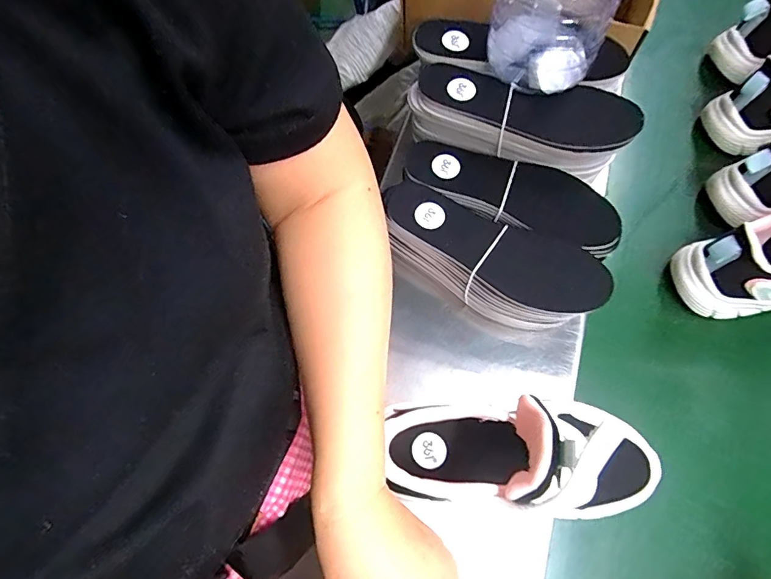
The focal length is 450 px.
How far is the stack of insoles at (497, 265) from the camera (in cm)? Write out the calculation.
Opposite edges: (382, 201), (613, 291)
Actual span ≈ 24.1 cm
Span in the image = √((613 - 382)² + (291 - 201)²) = 248 px
Depth = focal length · actual span / span in the image = 450 · 24.1 / 248 = 43.7 cm
